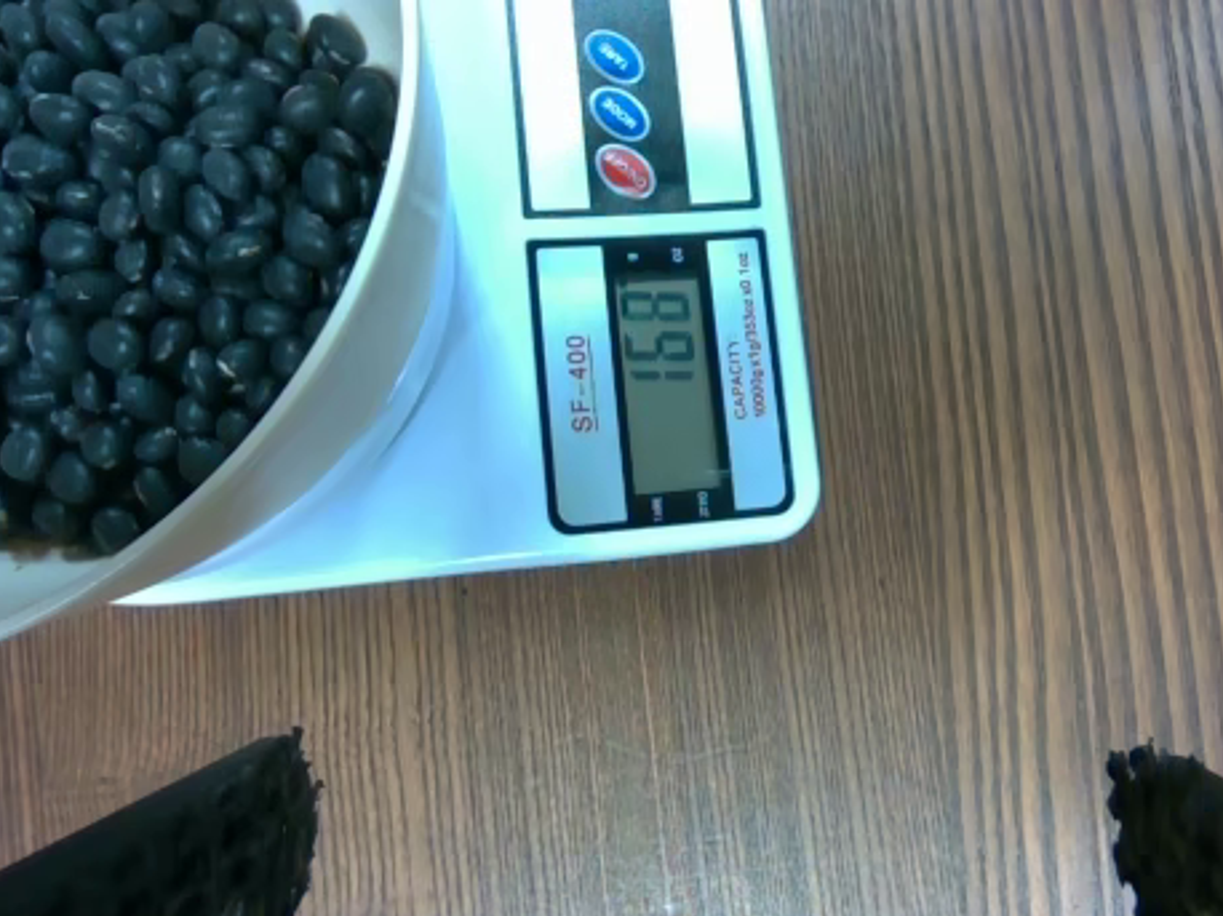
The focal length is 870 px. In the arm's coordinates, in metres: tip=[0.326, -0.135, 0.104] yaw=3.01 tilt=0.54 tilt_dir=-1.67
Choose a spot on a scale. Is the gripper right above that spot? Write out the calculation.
Scale: pixel (594, 436)
Spot straight below the gripper: (741, 658)
Error right in the picture ~ -0.034 m
Error up in the picture ~ 0.052 m
Picture right, in the arm's axes = (cos(yaw), sin(yaw)) = (cos(3.01), sin(3.01)) = (-0.991, 0.131)
Picture up, in the arm's axes = (-sin(yaw), cos(yaw)) = (-0.131, -0.991)
Move = error right * picture right + error up * picture up = -0.034 * (-0.991, 0.131) + 0.052 * (-0.131, -0.991) = (0.027, -0.056) m
Goal = tip + move = (0.326, -0.135) + (0.027, -0.056) = (0.353, -0.191) m
Distance to move = sqrt(0.027**2 + (-0.056)**2) = 0.062 m
Lined up (within 0.02 m)? 0.062 >= 0.02, so no
